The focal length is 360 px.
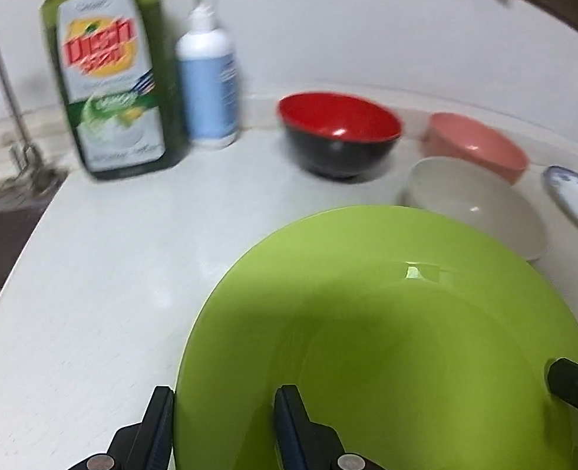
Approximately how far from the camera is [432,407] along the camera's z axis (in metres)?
0.134

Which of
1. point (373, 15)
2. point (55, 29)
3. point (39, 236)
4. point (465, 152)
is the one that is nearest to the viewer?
point (55, 29)

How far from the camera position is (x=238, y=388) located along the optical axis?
0.112 metres

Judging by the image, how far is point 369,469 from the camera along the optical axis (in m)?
0.068

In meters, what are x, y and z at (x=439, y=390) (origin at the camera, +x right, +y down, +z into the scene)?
(0.069, 0.063, 0.139)

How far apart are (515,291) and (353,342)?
9.9 cm

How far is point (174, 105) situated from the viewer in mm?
322

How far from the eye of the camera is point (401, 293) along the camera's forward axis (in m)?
0.165

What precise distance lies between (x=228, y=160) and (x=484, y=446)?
0.327m

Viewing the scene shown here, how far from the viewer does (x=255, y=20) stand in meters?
0.351

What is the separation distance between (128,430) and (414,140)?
17.88 inches

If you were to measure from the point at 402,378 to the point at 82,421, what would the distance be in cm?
16.4

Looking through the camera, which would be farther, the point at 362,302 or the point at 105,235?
the point at 105,235

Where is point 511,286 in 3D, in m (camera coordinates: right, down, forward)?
(0.120, 0.021, 0.167)

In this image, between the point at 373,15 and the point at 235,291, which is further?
the point at 373,15

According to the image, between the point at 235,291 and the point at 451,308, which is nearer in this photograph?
the point at 235,291

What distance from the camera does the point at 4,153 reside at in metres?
0.372

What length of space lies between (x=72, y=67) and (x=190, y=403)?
0.286m

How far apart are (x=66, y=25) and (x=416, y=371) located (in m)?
0.336

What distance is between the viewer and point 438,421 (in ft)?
0.425

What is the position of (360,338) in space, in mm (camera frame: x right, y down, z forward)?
(31, 43, 147)

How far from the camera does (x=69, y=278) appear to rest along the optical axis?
0.230 meters

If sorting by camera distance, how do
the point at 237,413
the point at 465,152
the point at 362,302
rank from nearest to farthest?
the point at 237,413, the point at 362,302, the point at 465,152
